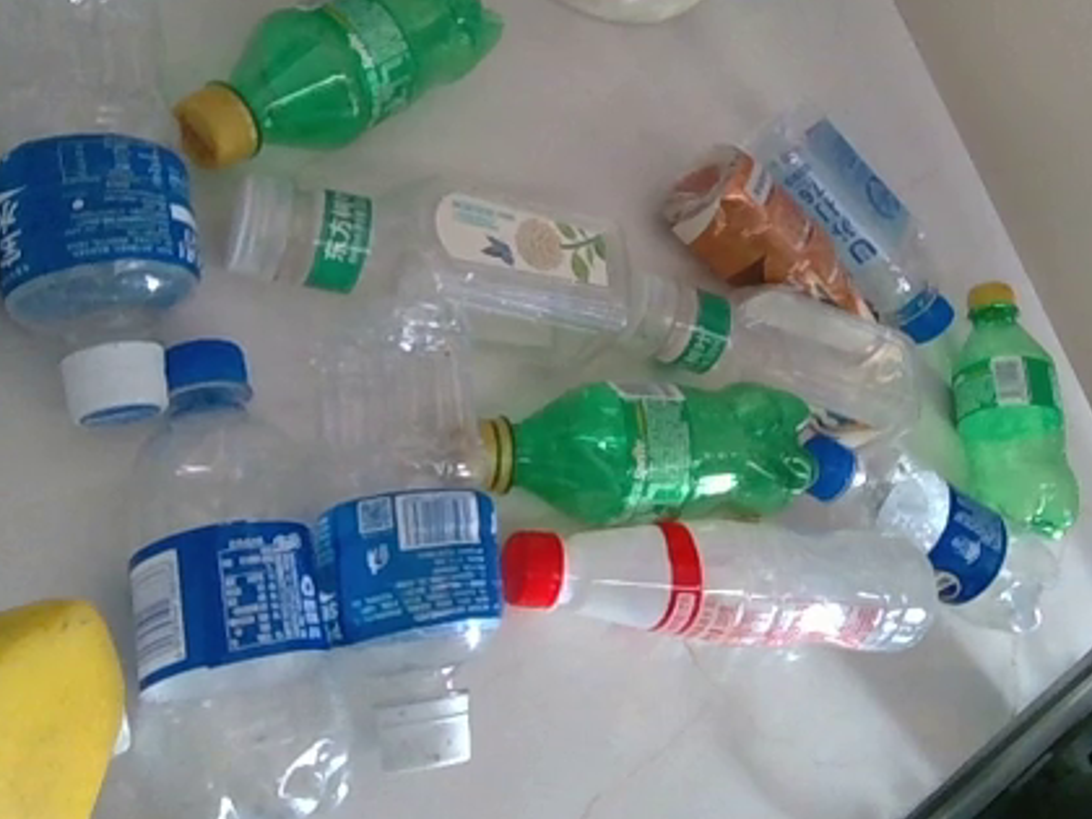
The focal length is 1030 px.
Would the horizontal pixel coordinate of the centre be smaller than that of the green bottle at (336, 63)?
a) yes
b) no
b)
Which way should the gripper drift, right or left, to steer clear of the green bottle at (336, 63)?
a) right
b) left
a)
